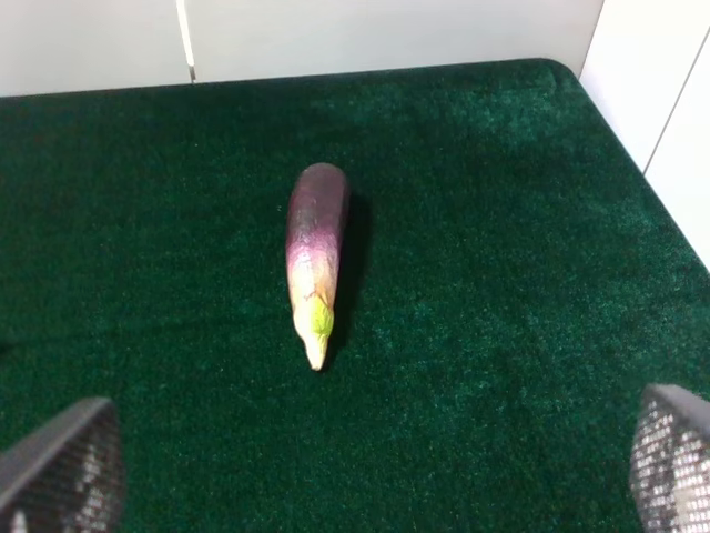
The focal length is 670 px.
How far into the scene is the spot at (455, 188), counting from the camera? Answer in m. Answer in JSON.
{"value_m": 0.554}
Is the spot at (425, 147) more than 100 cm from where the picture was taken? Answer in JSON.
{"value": false}
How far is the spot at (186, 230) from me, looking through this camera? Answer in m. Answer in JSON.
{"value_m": 0.516}
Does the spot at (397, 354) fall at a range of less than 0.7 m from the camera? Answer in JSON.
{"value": true}
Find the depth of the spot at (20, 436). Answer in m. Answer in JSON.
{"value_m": 0.399}
